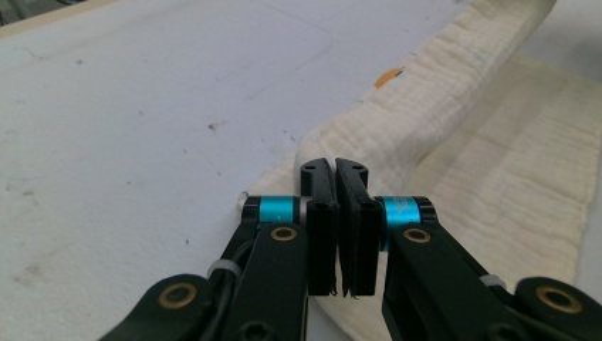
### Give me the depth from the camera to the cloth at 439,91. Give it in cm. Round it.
~18 cm

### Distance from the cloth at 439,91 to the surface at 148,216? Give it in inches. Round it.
~7 in

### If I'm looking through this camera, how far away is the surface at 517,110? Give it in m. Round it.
~0.24 m

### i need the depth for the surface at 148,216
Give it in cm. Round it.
~18 cm

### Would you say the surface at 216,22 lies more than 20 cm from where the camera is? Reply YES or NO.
YES

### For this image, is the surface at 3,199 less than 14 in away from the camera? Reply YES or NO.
YES

